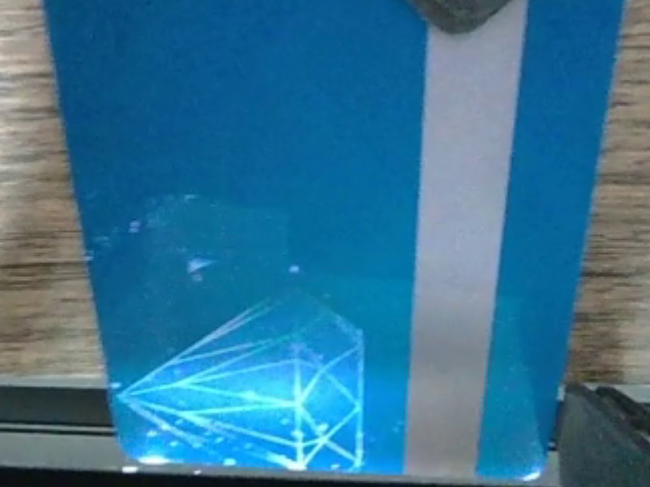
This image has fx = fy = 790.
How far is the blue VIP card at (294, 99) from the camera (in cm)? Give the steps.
True size: about 5.4 cm
Edge pixels: (59, 88), (604, 115)
Apparent size = sqrt((604 - 59)^2 + (115 - 88)^2) = 546 px
Distance = focal length * true size / apparent size = 790 * 5.4 / 546 = 7.8 cm
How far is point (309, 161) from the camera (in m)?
0.081
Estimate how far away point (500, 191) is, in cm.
8.0
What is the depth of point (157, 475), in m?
0.128
